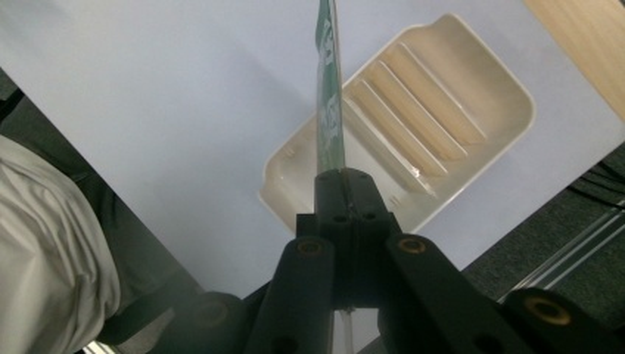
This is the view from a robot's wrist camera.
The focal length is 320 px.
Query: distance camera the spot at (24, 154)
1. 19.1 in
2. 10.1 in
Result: 1
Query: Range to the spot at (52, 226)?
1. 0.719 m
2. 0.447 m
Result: 2
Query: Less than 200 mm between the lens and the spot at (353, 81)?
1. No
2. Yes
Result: 1
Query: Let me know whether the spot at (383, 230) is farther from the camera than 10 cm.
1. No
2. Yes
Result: 1
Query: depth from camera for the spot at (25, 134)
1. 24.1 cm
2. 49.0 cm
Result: 2
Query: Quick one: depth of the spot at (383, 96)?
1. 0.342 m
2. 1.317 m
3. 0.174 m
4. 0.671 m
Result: 1
